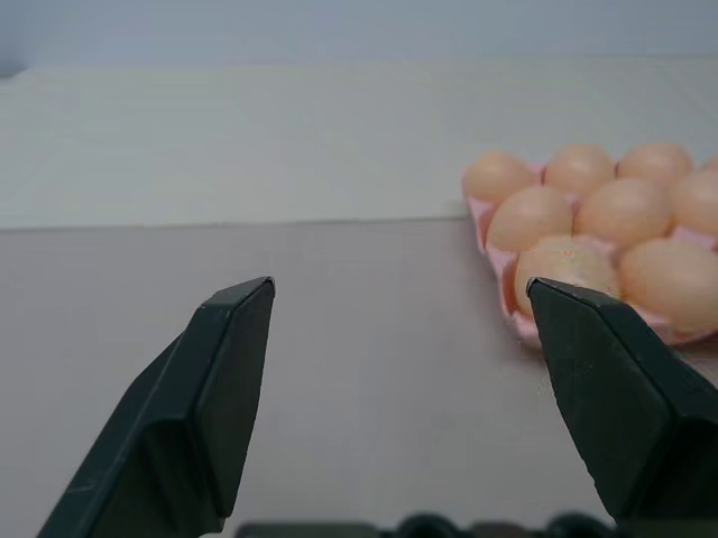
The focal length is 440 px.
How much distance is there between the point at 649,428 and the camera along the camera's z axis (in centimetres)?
6.3

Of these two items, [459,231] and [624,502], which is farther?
[459,231]

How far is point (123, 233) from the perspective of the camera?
0.27 meters

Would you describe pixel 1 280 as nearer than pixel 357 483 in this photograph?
No

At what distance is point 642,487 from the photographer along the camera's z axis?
0.214ft

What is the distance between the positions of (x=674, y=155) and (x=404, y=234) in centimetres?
16.4

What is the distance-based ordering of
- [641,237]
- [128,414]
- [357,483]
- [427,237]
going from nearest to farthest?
[128,414]
[357,483]
[641,237]
[427,237]

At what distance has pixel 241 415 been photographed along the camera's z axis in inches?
3.01

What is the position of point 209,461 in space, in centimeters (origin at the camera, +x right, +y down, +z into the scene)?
(-2.2, 2.8, 6.4)

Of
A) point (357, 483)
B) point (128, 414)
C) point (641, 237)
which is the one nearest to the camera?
point (128, 414)

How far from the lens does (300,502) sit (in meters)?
0.14

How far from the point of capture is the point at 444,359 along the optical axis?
19.2 cm

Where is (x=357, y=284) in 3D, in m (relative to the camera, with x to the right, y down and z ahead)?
(-0.001, 0.007, 0.230)

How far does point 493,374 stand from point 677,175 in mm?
165

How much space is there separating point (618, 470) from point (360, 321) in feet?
0.48

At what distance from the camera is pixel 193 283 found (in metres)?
0.24

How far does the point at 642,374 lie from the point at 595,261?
0.15 metres

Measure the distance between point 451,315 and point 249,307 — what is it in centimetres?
14.6

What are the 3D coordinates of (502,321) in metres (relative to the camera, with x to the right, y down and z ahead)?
(0.068, 0.024, 0.212)

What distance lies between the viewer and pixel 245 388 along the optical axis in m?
0.08

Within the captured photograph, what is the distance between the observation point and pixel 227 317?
0.246 feet

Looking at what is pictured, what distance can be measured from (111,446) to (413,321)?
0.16 metres

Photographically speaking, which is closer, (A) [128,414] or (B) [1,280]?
(A) [128,414]
